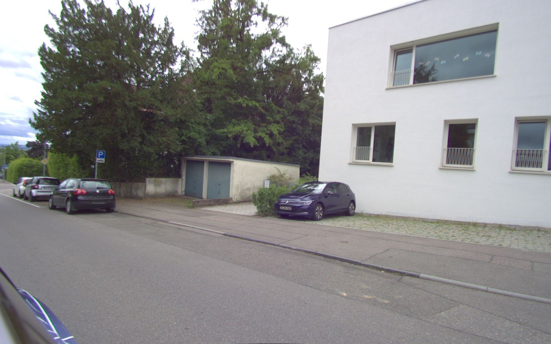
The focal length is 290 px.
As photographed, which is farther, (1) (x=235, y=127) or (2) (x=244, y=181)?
(1) (x=235, y=127)

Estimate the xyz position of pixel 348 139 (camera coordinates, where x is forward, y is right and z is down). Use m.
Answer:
(14.02, 3.80, -1.50)

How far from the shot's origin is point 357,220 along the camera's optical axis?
10.8m

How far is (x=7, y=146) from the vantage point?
260ft

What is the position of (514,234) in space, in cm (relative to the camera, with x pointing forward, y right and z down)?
(805, 683, 174)

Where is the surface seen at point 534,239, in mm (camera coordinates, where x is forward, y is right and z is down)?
(7391, 6790, 1712)

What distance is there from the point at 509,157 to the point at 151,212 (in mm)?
14039

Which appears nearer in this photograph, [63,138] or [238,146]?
[63,138]

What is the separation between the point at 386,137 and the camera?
102ft

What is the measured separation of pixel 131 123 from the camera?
16101 mm

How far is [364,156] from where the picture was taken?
1387 centimetres

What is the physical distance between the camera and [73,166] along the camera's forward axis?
82.3ft

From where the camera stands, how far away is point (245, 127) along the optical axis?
2006 centimetres

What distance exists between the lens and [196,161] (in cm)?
1857

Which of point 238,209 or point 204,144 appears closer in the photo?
point 238,209

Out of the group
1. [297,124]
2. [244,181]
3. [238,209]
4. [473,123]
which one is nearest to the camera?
[473,123]

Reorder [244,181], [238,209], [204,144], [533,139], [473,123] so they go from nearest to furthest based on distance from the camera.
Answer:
[533,139] < [473,123] < [238,209] < [244,181] < [204,144]

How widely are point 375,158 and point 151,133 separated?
12.9m

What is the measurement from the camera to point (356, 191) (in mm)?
13715

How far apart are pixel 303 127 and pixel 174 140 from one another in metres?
13.0

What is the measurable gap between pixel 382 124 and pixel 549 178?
6027 mm

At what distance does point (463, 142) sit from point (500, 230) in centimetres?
372

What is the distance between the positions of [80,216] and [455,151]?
14927 mm
